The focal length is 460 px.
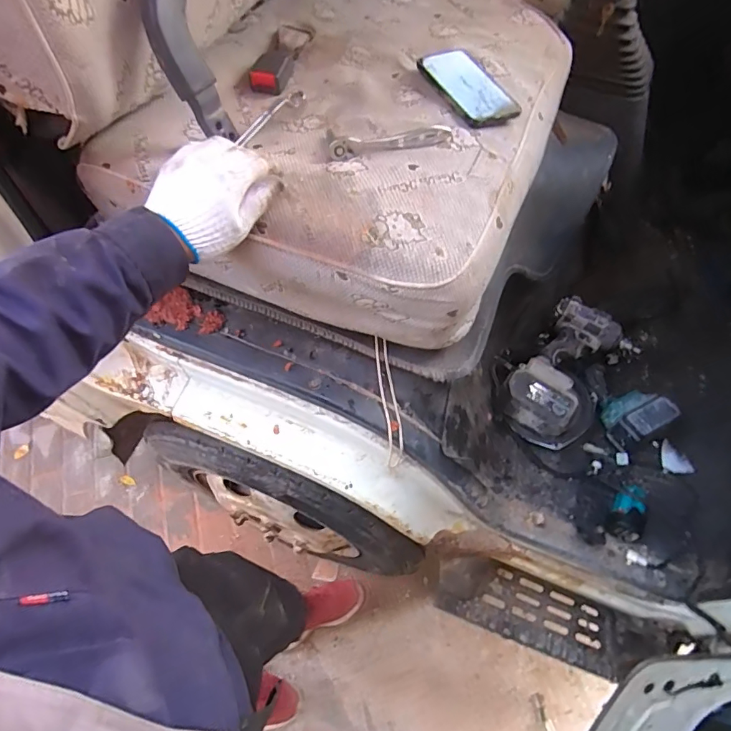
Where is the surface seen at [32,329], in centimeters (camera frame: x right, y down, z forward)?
(-26.9, -2.9, 37.2)

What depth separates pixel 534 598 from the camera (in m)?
0.957

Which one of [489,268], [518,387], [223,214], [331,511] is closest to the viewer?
[223,214]

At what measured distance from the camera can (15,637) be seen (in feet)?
0.669

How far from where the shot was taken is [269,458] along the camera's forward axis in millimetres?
683

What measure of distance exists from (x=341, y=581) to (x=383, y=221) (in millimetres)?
1125

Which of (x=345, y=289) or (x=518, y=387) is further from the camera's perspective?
(x=518, y=387)

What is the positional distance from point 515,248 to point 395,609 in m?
1.079

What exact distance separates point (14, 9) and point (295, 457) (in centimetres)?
55.6

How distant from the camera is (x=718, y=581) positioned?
0.694m

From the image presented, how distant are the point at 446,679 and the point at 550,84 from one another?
1.344 meters

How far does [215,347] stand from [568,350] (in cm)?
60.4

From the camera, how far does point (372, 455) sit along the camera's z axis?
69.7cm

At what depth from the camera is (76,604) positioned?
0.751ft

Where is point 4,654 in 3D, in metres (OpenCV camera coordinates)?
(-0.157, 0.126, 0.200)

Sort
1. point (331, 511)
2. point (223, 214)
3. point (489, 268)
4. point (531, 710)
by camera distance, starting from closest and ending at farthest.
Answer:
point (223, 214) < point (489, 268) < point (331, 511) < point (531, 710)

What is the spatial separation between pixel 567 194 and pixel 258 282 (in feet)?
1.735

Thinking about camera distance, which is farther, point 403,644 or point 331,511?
point 403,644

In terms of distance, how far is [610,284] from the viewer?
1.023 m

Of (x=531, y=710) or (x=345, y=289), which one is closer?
(x=345, y=289)

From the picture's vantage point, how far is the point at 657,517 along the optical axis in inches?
30.10

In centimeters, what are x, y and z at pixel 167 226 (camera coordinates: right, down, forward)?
(-19.0, -13.3, 44.3)

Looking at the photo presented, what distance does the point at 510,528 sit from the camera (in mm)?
766
